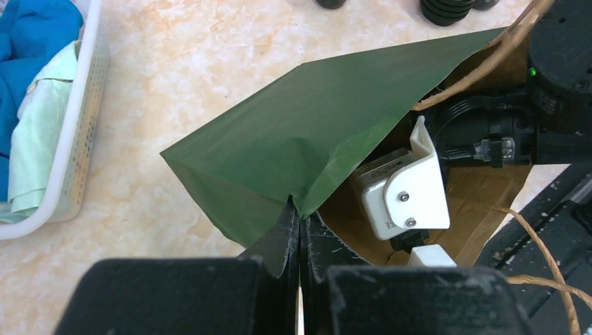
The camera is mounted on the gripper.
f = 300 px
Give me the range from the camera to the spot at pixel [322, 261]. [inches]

3.0 inches.

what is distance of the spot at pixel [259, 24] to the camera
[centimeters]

52.3 centimeters.

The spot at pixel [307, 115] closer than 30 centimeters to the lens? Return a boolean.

True

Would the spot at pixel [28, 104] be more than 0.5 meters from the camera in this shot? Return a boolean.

False

